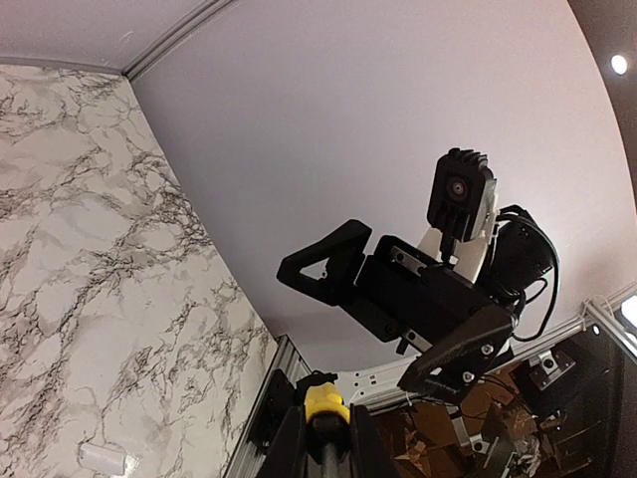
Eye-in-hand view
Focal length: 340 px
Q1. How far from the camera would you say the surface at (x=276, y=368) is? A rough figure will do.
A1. 68 cm

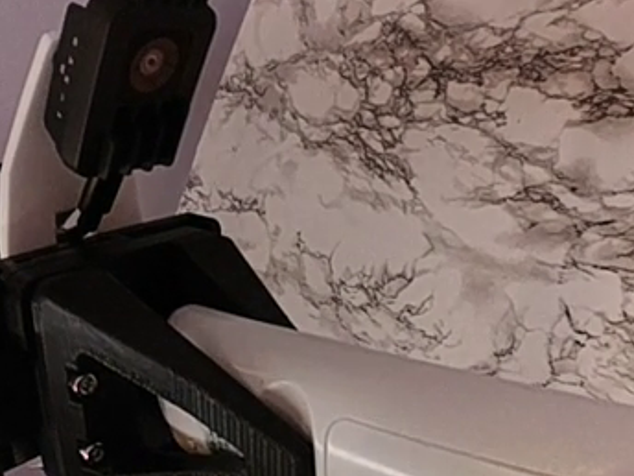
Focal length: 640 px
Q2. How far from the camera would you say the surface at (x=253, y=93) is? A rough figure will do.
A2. 69 cm

